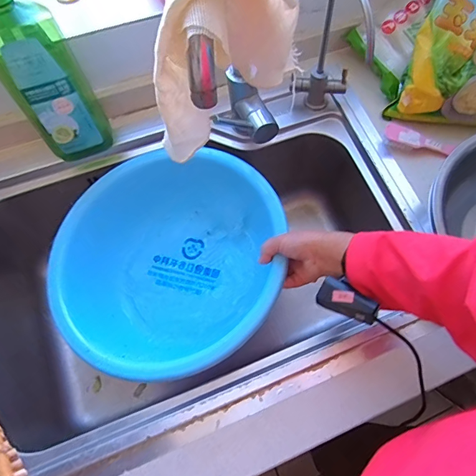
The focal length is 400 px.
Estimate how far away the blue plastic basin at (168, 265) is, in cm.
59.9
